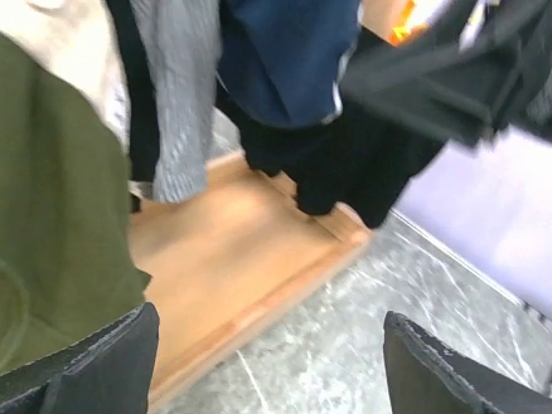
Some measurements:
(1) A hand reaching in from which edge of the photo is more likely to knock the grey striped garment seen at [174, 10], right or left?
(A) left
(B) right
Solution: (A) left
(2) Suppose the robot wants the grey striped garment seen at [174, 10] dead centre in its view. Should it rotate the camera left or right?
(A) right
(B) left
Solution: (B) left
